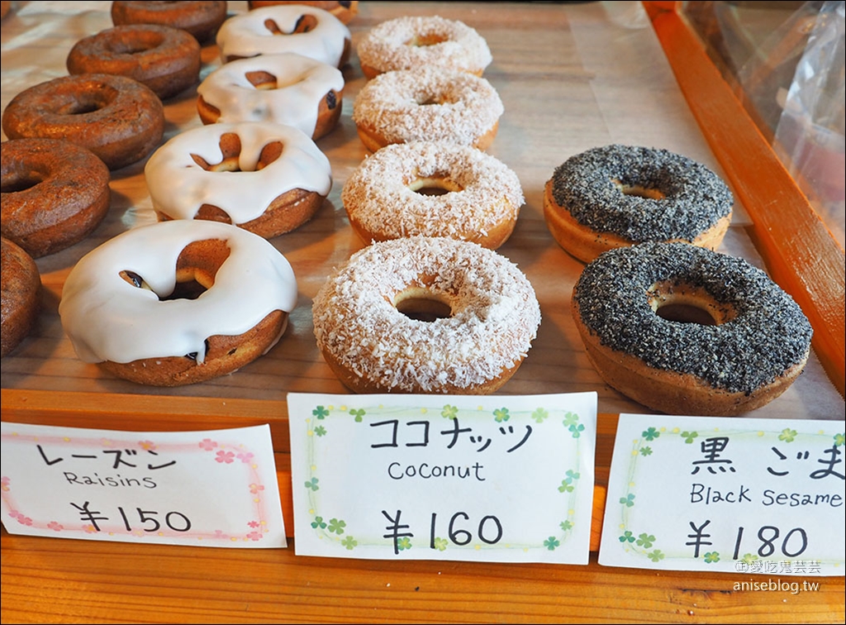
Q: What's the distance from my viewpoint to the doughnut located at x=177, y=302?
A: 37.2 centimetres
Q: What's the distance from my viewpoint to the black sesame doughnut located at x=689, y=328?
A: 36.1 centimetres
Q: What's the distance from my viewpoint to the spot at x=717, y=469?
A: 34.1 centimetres
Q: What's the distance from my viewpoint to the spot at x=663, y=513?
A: 35.0 centimetres
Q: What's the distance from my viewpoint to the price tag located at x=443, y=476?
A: 34.4 centimetres
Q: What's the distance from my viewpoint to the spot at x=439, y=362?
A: 35.4 centimetres
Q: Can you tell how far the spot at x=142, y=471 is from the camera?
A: 35.0 centimetres
